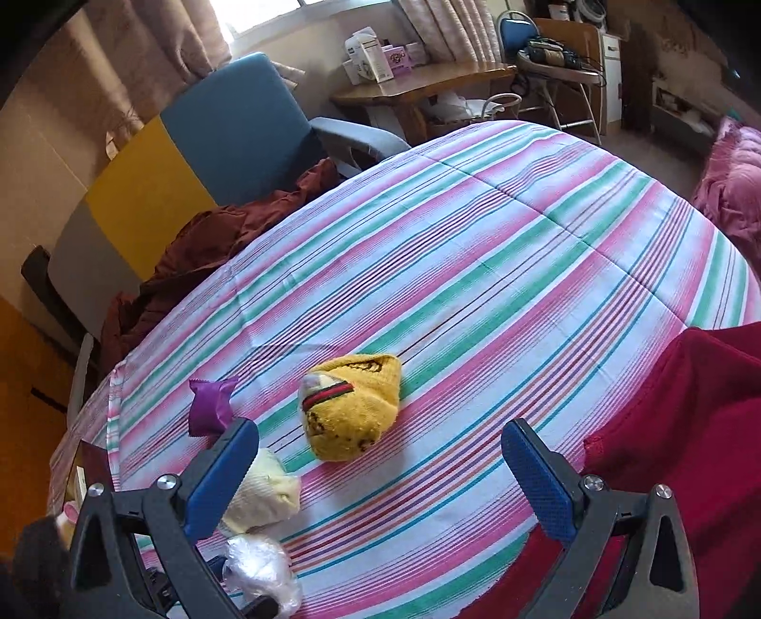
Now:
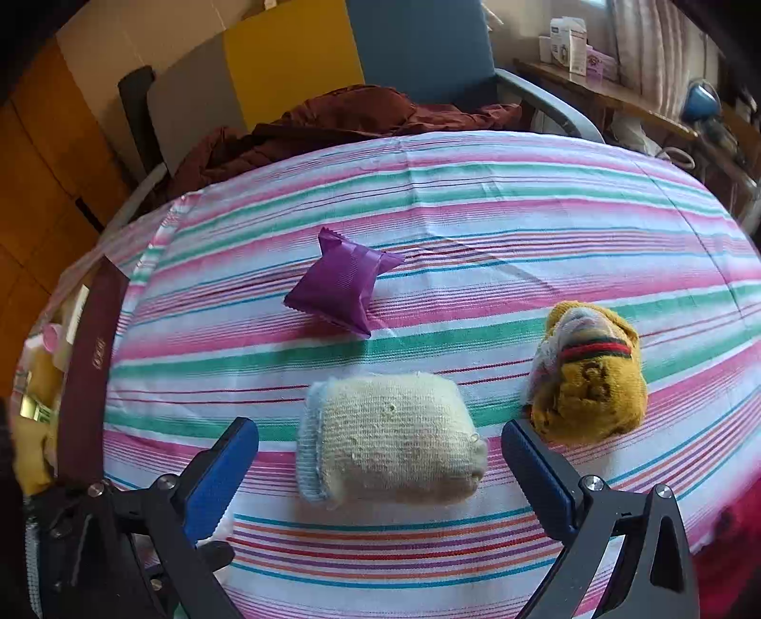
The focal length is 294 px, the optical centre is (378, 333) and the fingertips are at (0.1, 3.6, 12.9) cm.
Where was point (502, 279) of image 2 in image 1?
[300, 359]
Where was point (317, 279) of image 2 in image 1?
[195, 416]
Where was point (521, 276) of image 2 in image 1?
[312, 349]
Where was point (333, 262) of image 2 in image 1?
[198, 403]
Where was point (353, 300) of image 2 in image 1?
[216, 421]
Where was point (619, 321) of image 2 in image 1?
[355, 359]
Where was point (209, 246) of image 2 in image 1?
[145, 408]
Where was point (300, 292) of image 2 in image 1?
[193, 426]
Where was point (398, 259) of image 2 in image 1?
[236, 380]
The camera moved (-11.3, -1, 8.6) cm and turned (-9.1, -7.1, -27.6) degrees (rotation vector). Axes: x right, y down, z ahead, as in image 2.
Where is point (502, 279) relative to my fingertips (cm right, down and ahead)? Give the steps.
Match in image 1: (300, 359)
Lens distortion: too large to triangulate
Depth by eye: about 17.6 cm
Right of the camera: about 8.0 cm
Down from the camera: about -3.5 cm
Offset = (right, down, depth) - fingertips = (8.0, -3.5, 17.6) - (0.1, 3.6, 12.9) = (7.9, -7.1, 4.7) cm
Between the fingers? no
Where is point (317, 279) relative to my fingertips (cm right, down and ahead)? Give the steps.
Match in image 1: (195, 416)
Lens distortion: too large to triangulate
Depth by eye: about 16.0 cm
Right of the camera = (x - centre x) * depth / focal length = (317 - 378) * 16.0 / 294 = -3.3 cm
Down from the camera = (y - centre y) * depth / focal length = (279 - 333) * 16.0 / 294 = -2.9 cm
Offset = (right, down, depth) - fingertips = (-3.3, -2.9, 16.0) - (0.1, 3.6, 12.9) = (-3.4, -6.5, 3.1) cm
Between the fingers? no
